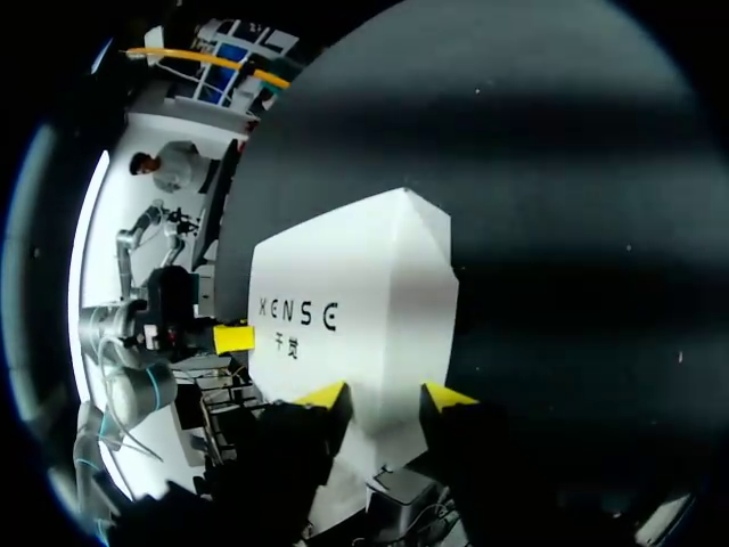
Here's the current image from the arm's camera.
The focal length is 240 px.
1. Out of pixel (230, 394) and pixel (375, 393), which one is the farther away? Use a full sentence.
Comparing how far pixel (230, 394) and pixel (375, 393) are from the camera, the farther is pixel (230, 394).
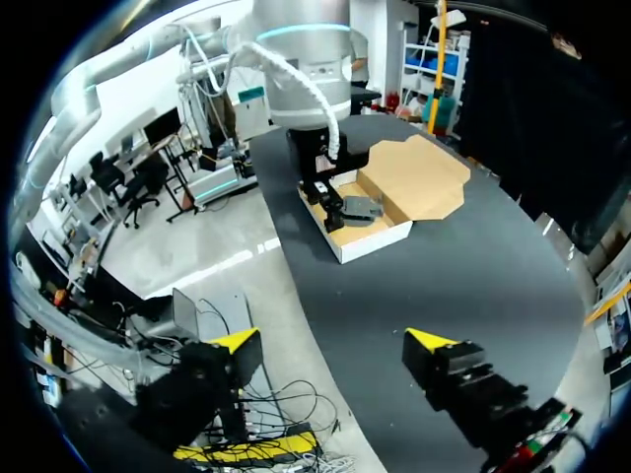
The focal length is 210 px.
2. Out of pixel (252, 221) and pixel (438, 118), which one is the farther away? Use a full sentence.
Comparing how far pixel (252, 221) and pixel (438, 118) are from the camera, the farther is pixel (438, 118).
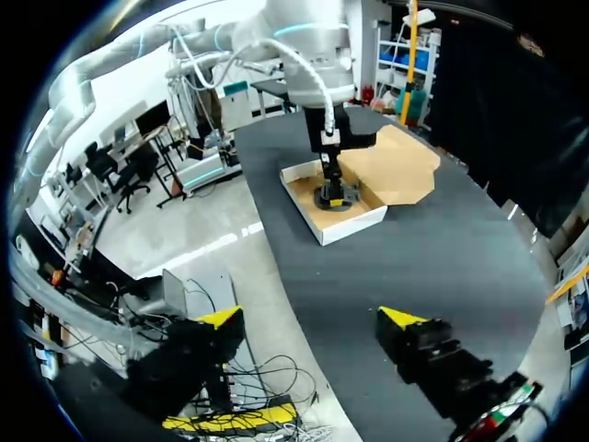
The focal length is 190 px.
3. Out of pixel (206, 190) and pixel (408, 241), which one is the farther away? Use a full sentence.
Comparing how far pixel (206, 190) and pixel (408, 241) are from the camera, the farther is pixel (206, 190).
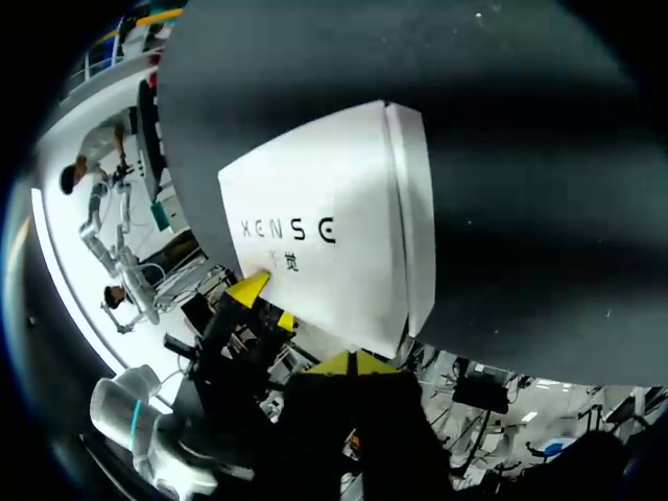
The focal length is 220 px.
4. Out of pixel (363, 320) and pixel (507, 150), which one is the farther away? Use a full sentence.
Comparing how far pixel (363, 320) and pixel (507, 150) are from the camera, the farther is pixel (363, 320).
